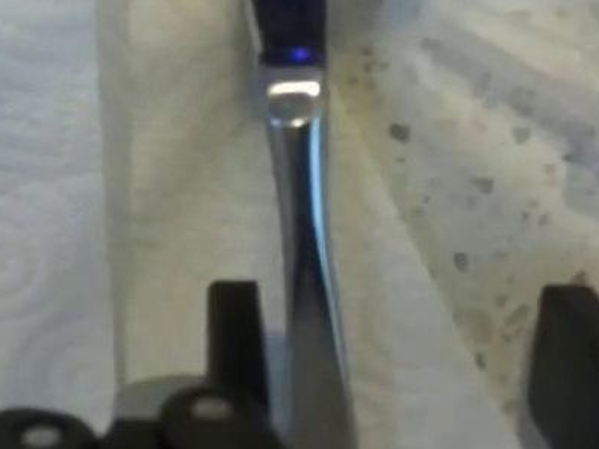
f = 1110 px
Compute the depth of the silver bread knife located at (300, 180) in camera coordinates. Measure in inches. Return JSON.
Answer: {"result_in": 7.2}
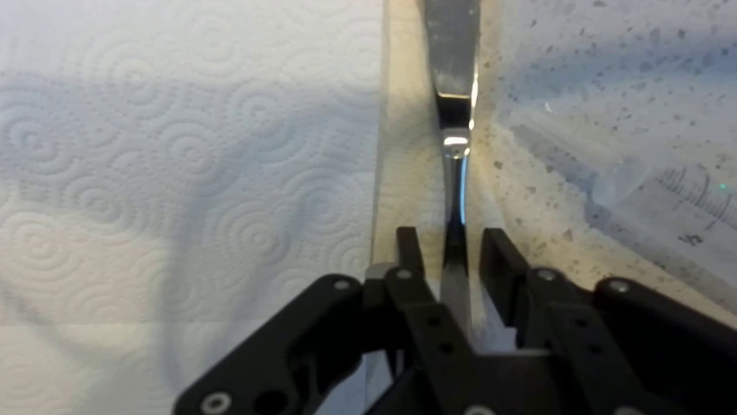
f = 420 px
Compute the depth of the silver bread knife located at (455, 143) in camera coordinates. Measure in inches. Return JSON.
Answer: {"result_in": 6.3}
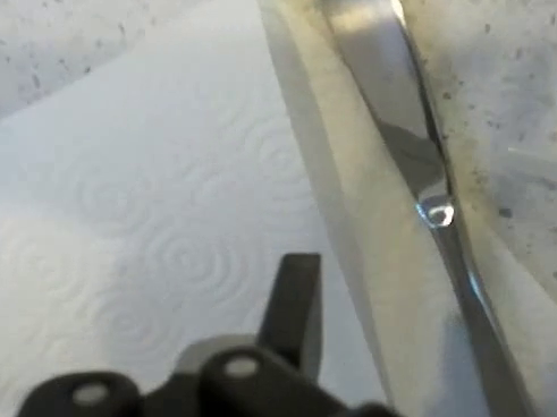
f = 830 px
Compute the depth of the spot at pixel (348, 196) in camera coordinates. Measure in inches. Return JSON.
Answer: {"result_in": 9.7}
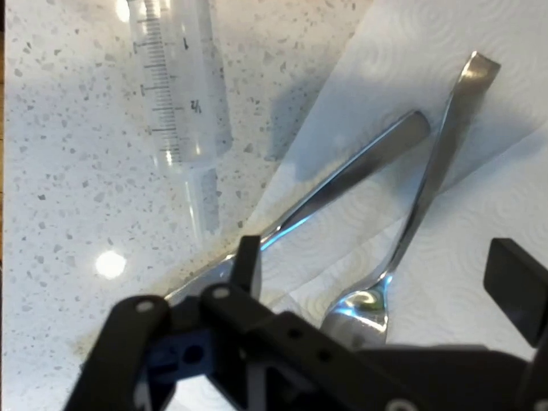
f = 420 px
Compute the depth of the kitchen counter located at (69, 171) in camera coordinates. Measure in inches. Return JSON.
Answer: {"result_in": 8.4}
